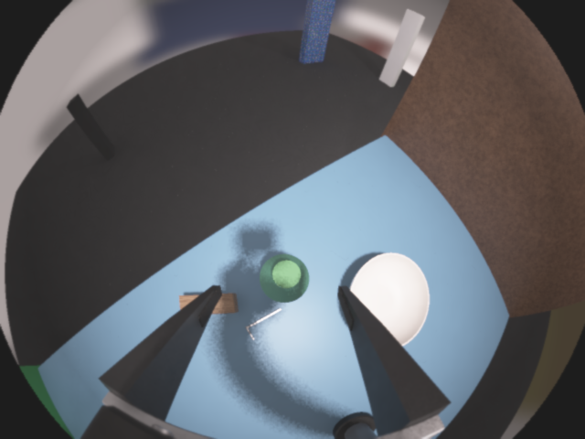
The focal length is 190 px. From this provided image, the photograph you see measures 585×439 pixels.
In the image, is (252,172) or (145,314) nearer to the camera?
(145,314)

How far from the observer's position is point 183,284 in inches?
12.20

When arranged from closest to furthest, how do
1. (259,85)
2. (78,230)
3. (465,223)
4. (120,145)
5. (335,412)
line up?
1. (335,412)
2. (465,223)
3. (78,230)
4. (120,145)
5. (259,85)

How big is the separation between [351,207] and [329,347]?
28.9 cm

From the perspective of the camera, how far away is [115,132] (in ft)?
4.66

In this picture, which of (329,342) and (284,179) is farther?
(284,179)

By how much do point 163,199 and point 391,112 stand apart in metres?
2.46

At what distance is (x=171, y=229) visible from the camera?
107.9cm

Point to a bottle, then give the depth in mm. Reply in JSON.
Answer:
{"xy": [284, 278], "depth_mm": 198}

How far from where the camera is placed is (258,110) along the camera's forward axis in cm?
158.7

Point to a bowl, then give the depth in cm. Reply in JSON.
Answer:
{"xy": [394, 294], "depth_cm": 33.2}

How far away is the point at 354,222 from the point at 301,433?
46.3 cm

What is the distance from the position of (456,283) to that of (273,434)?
544 mm

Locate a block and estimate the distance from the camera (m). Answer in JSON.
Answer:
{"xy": [221, 307], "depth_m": 0.276}

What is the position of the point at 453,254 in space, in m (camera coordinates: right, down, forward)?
(0.431, 0.094, 0.383)

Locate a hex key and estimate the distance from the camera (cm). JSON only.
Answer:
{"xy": [259, 321], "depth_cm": 29.7}

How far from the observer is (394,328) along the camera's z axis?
292 millimetres

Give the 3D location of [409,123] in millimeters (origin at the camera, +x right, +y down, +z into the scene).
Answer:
(330, -271, 431)

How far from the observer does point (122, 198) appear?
1.12 m

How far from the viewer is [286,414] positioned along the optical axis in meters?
0.23

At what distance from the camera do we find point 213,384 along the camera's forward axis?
240 mm
